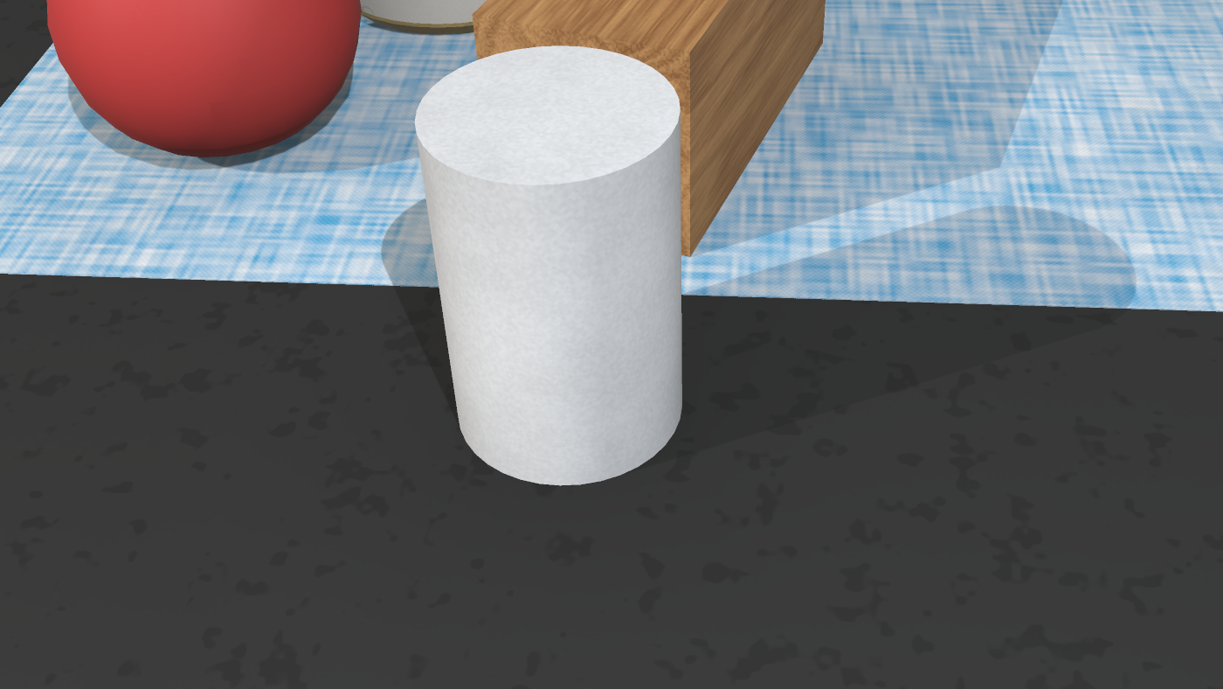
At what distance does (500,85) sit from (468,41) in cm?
13.7

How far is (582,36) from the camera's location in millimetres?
250

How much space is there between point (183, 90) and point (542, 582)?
0.127m

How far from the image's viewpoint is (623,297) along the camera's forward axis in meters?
0.205

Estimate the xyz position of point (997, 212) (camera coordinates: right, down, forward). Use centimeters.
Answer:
(7.7, -2.6, 27.9)

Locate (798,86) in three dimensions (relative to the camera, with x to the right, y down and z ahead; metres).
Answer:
(0.042, -0.059, 0.319)

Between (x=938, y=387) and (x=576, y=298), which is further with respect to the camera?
(x=938, y=387)

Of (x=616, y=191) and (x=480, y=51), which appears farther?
(x=480, y=51)

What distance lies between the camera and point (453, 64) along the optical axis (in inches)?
13.10

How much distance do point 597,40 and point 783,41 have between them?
0.065 m

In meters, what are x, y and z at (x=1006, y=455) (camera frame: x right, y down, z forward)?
(0.064, 0.018, 0.228)

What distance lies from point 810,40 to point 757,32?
4.6cm

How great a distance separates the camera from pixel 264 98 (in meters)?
0.279

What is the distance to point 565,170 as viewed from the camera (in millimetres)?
191

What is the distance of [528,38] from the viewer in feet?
0.835

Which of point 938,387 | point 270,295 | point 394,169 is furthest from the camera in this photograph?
point 394,169

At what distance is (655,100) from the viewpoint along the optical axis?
0.672 ft

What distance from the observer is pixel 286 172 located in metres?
0.300

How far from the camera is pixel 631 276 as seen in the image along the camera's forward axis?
0.204 meters

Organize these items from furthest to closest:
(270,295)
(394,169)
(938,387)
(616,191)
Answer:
(394,169) > (270,295) > (938,387) > (616,191)

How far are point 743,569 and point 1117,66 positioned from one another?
0.174 meters
